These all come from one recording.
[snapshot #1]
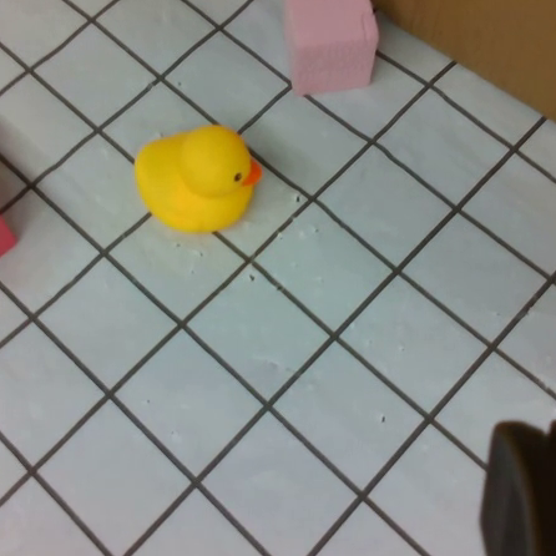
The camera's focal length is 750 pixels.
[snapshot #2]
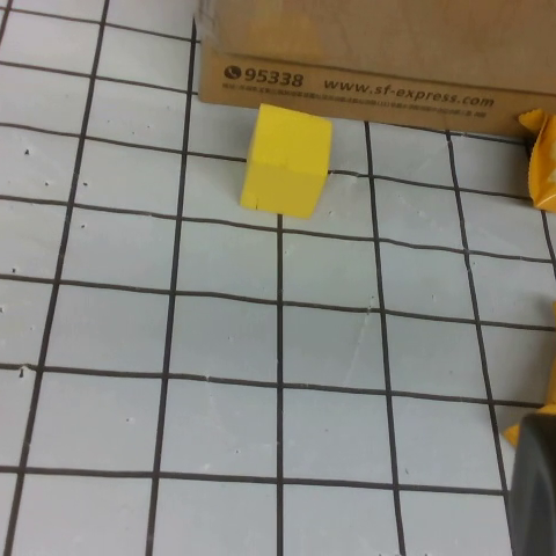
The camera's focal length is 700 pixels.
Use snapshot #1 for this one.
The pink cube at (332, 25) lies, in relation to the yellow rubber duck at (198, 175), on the right side of it in the image.
